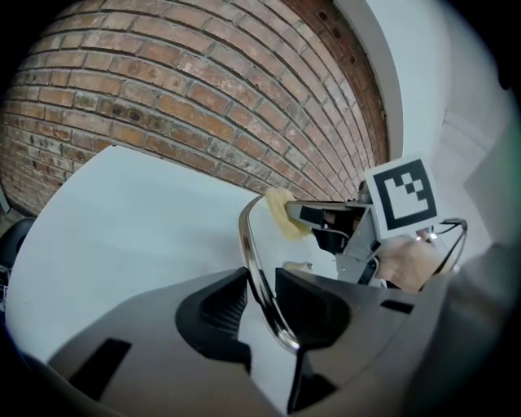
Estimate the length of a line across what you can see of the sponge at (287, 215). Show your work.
Physical span ≈ 9.3 cm
Opposite edges: (274, 188), (299, 238)
Apparent span = √((299 - 274)² + (238 - 188)²) = 56 px
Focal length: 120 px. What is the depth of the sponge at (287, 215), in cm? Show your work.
Depth = focal length × physical span / apparent span = 120 × 9.3 / 56 = 19.9 cm
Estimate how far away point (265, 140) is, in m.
0.379
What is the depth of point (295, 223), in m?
0.188
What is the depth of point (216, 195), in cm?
25.4
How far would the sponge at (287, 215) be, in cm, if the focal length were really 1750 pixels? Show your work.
Depth = focal length × physical span / apparent span = 1750 × 9.3 / 56 = 290.6 cm
